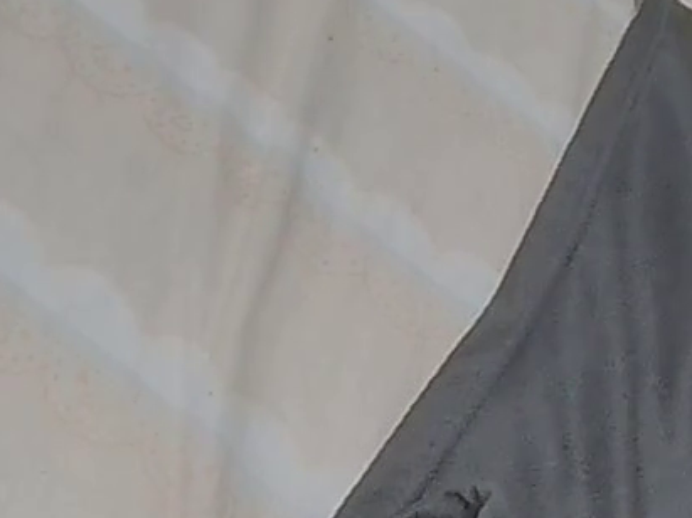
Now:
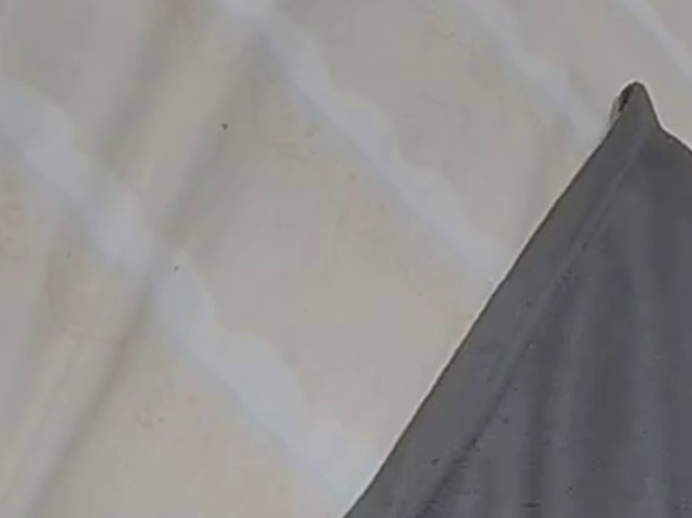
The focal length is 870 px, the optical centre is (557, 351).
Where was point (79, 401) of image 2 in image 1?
[261, 252]
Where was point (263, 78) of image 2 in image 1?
out of view
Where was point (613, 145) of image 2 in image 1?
[645, 21]
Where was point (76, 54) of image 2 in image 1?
out of view
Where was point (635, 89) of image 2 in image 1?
out of view
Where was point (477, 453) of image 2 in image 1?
[574, 268]
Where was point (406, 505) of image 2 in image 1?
[526, 311]
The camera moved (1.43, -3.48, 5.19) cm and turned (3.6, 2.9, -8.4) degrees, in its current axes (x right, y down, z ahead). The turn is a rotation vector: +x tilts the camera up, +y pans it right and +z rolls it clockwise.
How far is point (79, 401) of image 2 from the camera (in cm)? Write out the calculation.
In image 1: (261, 252)
Lens distortion: too large to triangulate
Estimated depth ~ 17.0 cm
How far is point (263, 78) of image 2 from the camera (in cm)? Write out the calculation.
In image 1: out of view, so can't triangulate
Estimated depth ~ 22.5 cm
